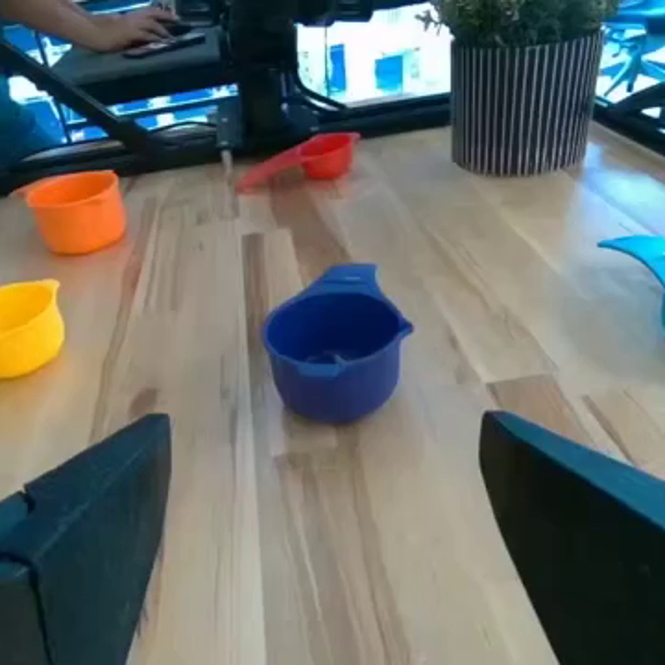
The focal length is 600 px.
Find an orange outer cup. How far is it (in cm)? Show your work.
Pixel: (76, 205)
Opposite edges: (37, 222), (120, 202)
Apparent size = √((120 - 37)² + (222 - 202)²) = 85 px
Real size ≈ 7.6 cm
Distance from the camera = focal length × real size / apparent size = 600 × 7.6 / 85 = 53.6 cm
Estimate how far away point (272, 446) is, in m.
0.32
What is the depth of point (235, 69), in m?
0.68
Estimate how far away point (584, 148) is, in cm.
57.7
